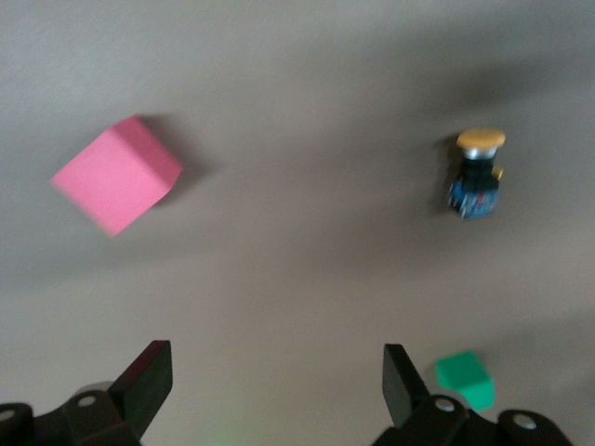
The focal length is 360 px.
What's the left/right, up/down, in/out move that gets the jaws onto the green cube at <461, 373>? Right by 209 mm, down by 144 mm, forward by 267 mm
